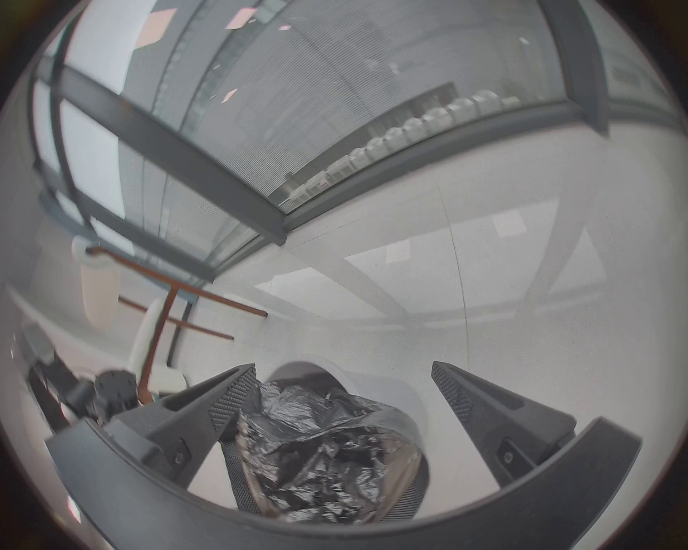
The distance between the camera and the spot at column 345, row 139 comes out to 59 cm.
The distance between the camera and the spot at column 352, row 329 comes out to 47 cm.
The distance between the camera and the spot at column 402, row 227 comes out to 51 cm.
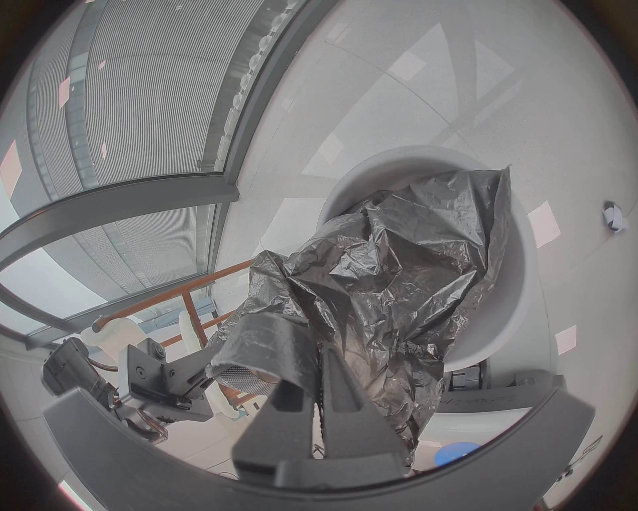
The distance between the camera and the spot at column 222, row 133 comes out to 62 cm.
The distance between the camera and the spot at column 281, row 104 comes out to 49 cm.
The distance between the camera and the spot at column 279, row 147 comes out to 55 cm.
